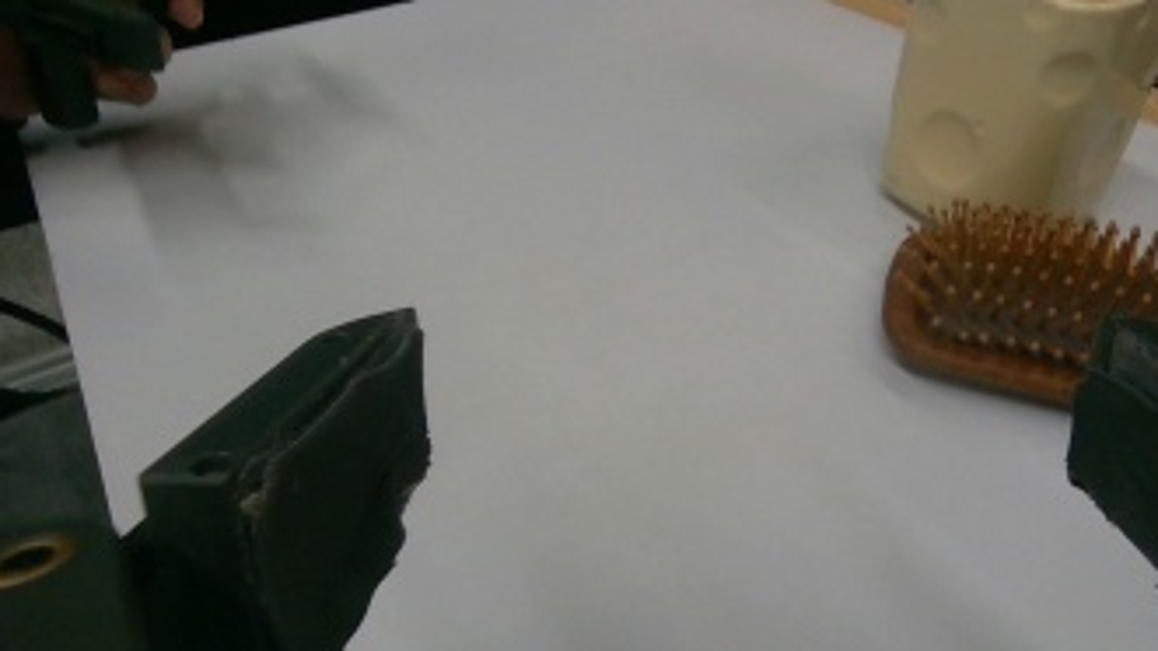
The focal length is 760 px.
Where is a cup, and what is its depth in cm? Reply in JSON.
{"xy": [1051, 5], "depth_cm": 25.7}
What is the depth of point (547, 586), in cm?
21.4
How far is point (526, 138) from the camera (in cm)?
40.9
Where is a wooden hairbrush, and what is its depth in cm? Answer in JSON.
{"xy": [1009, 281], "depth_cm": 26.2}
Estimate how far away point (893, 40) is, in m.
0.51
